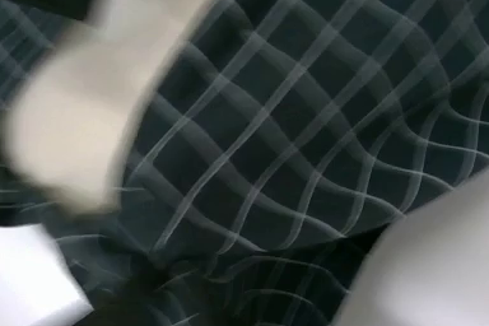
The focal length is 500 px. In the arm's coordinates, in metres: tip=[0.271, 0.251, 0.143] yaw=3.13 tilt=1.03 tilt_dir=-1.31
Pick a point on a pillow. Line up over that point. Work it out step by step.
Pillow: at (103, 88)
Spot straight below the gripper: (276, 256)
Offset right in the picture ≈ -0.048 m
Offset up in the picture ≈ 0.070 m
Picture right, in the arm's axes = (cos(yaw), sin(yaw)) = (cos(3.13), sin(3.13)) = (-1.000, 0.012)
Picture up, in the arm's axes = (-sin(yaw), cos(yaw)) = (-0.012, -1.000)
Move = offset right × picture right + offset up × picture up = -0.048 × (-1.000, 0.012) + 0.070 × (-0.012, -1.000) = (0.047, -0.071) m
New position = tip + move = (0.271, 0.251) + (0.047, -0.071) = (0.318, 0.180) m
Length of the move = √(0.047² + (-0.071)²) = 0.085 m
Lined up before the move (within 0.02 m)? 0.085 ≥ 0.02, so no
